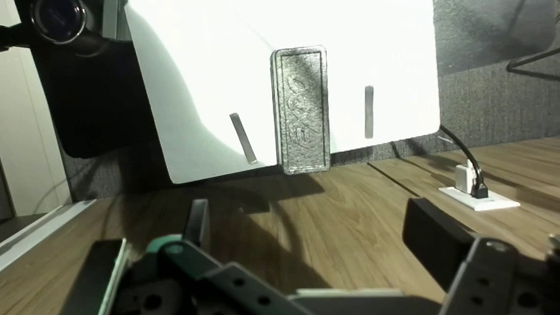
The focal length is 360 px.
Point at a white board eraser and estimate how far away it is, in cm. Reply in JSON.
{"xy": [302, 113], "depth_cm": 36.2}
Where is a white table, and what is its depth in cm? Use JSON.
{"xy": [204, 61], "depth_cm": 38.4}
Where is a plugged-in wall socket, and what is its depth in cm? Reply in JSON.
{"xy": [478, 198], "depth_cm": 74.3}
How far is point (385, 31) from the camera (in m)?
0.362
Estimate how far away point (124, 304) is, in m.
0.102
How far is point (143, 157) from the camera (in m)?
1.226
